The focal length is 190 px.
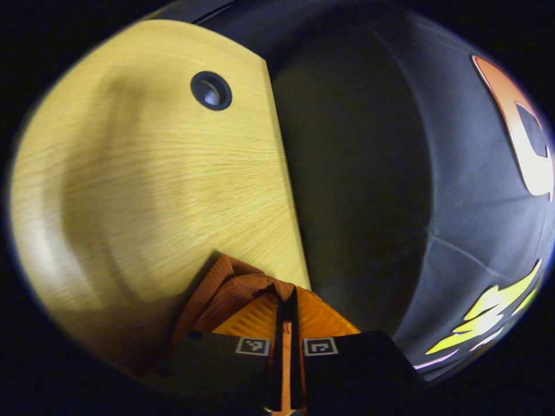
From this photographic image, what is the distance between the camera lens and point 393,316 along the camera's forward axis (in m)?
0.205

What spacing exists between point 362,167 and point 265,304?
19.0cm

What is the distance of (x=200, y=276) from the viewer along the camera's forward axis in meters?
0.124

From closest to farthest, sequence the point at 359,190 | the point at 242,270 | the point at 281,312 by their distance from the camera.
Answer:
the point at 281,312 → the point at 242,270 → the point at 359,190

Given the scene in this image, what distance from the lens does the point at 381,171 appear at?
18.3 centimetres

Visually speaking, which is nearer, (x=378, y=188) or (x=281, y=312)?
(x=281, y=312)

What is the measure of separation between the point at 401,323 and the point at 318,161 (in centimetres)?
32.9

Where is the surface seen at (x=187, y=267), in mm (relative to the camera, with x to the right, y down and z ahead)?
(-66, 48, 116)

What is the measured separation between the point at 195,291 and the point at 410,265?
0.779 feet

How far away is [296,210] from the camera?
0.936 ft

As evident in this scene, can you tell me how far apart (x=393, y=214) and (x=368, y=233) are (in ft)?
0.145

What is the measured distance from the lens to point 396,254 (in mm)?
190

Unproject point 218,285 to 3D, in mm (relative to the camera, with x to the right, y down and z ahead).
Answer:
(-44, 63, 120)

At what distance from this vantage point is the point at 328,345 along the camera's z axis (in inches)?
2.27

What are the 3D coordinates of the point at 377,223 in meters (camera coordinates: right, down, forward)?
(0.121, 0.022, 0.200)

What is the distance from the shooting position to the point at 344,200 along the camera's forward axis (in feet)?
0.736

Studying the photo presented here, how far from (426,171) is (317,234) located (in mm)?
183

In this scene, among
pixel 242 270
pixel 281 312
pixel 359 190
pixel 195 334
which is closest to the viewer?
pixel 195 334

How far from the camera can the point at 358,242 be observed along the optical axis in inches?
8.78

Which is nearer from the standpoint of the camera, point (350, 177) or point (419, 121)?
point (419, 121)

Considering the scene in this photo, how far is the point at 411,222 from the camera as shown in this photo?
6.70 inches

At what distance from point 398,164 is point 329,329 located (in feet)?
0.621

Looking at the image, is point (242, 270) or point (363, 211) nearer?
point (242, 270)
